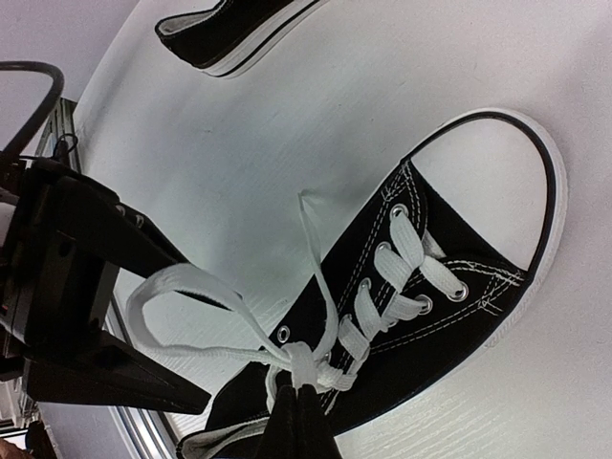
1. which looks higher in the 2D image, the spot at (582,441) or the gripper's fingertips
the gripper's fingertips
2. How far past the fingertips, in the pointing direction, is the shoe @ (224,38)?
18.6 cm
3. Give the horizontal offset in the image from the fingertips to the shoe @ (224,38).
left by 5.6 cm
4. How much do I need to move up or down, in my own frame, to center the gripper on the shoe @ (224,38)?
up by 11.9 cm
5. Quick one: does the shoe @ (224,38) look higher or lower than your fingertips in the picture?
higher
